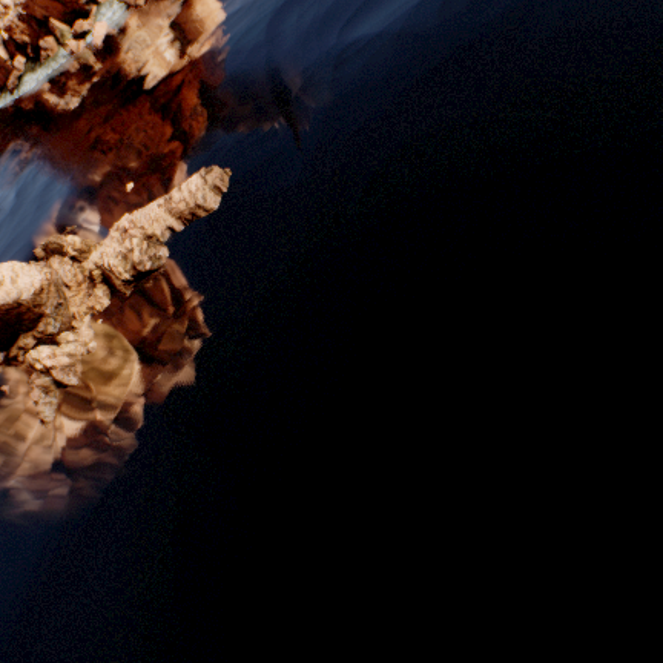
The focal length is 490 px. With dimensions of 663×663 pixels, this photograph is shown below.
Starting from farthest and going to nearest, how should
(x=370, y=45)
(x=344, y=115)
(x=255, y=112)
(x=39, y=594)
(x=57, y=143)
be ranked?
(x=57, y=143), (x=255, y=112), (x=370, y=45), (x=344, y=115), (x=39, y=594)

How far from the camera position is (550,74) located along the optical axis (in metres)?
10.5

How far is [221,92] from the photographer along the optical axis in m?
19.5

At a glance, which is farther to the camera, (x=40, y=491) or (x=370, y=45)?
(x=370, y=45)

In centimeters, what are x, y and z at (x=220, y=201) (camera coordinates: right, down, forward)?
(-364, -427, 1543)

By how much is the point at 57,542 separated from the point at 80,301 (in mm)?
8462

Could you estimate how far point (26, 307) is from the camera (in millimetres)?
17227

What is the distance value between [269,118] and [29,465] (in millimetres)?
13119

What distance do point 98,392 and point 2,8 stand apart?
53.6 metres

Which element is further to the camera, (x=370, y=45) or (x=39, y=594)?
(x=370, y=45)

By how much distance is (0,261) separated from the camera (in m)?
24.3

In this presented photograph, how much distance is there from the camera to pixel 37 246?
22469 mm

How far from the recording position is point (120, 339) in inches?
582

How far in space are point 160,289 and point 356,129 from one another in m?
7.58

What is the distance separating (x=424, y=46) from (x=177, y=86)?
47.4 feet

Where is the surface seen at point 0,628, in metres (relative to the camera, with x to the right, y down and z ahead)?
(-7.64, 6.75, 11.75)

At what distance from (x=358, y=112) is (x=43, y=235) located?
17.3 metres

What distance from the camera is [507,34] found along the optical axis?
11.8m

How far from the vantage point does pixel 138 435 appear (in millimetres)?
12238

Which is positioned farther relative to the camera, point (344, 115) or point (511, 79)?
point (344, 115)

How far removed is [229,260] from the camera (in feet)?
44.9

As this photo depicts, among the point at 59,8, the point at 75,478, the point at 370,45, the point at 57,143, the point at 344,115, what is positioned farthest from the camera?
the point at 59,8

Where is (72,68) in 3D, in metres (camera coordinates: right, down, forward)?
(-21.80, -22.22, 38.41)
